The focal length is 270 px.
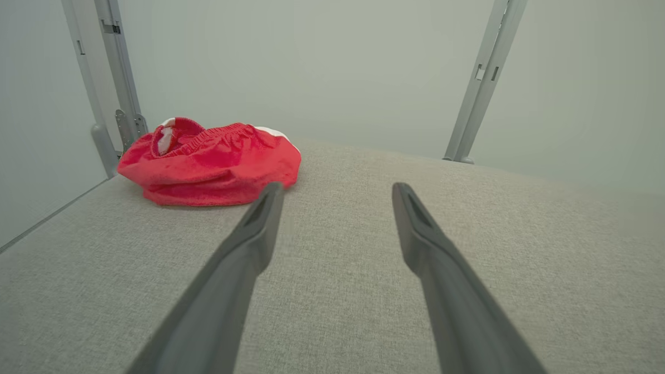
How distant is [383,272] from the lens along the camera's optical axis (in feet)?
0.817

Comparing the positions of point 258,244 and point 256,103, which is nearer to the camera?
point 258,244

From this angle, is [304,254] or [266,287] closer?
[266,287]

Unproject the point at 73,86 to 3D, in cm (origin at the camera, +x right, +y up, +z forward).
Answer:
(-65.3, 25.3, 63.9)

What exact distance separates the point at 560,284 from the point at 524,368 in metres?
0.275

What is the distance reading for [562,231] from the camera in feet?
1.054

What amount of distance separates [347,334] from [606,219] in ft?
1.299

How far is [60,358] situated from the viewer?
0.174m

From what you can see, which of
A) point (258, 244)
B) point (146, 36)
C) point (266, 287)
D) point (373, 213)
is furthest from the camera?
point (146, 36)

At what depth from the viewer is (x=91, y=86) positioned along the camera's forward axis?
27.11 inches

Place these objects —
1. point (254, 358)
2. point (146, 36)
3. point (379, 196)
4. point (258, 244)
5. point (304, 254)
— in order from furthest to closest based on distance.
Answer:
point (146, 36), point (379, 196), point (304, 254), point (254, 358), point (258, 244)

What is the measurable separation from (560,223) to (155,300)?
17.45 inches

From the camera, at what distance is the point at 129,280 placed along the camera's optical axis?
223 mm

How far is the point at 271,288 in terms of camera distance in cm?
22.7

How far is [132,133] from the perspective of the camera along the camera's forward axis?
0.877 meters

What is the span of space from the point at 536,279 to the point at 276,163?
11.36 inches

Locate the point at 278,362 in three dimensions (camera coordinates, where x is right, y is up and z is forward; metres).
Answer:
(-0.037, -0.120, 0.187)

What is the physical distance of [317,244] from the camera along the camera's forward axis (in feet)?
0.881

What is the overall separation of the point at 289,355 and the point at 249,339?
3.1cm

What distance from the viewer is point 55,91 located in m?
0.597

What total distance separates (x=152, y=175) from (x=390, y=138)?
65.3 cm

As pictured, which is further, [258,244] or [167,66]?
[167,66]

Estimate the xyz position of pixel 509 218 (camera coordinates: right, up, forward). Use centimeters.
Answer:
(21.6, -3.8, 33.2)
